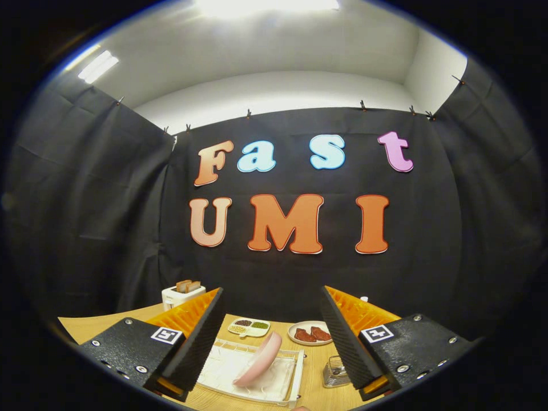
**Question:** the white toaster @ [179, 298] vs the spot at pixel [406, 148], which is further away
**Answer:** The spot at pixel [406, 148], it's more distant.

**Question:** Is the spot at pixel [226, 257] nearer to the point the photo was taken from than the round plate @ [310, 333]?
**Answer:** No

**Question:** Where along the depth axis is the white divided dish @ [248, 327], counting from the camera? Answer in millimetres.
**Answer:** 558 mm.

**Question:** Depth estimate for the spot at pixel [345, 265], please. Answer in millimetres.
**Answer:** Its depth is about 696 mm.

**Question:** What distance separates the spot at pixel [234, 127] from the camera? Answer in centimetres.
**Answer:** The spot at pixel [234, 127] sits about 111.6 cm away.

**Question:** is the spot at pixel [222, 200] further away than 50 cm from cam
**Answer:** Yes

